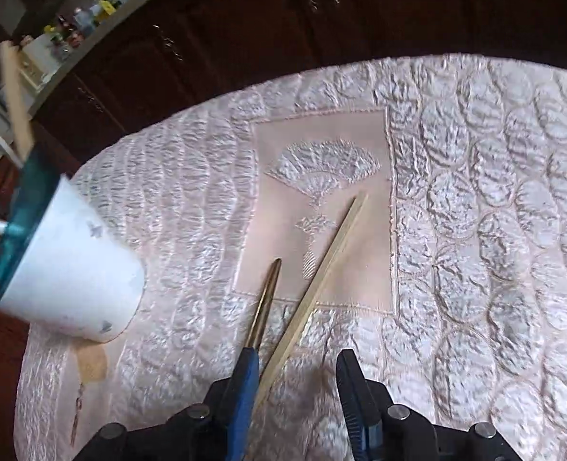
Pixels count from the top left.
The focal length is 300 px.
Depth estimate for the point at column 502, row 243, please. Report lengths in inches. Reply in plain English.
Relative to the camera, the point at column 502, row 243 sits at a depth of 5.0 in.

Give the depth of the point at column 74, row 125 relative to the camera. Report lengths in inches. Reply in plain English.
The distance between the lens and the point at column 74, row 125 is 37.4 in.

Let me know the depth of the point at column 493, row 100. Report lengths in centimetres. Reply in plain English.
The point at column 493, row 100 sits 14.2 cm from the camera.

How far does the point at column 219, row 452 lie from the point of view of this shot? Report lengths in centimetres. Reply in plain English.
The point at column 219, row 452 has a depth from the camera of 6.3 cm.

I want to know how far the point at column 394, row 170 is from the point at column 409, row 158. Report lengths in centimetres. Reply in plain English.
Going straight from the point at column 394, row 170 to the point at column 409, row 158 covers 1.3 cm.

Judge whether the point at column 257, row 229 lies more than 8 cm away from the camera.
yes

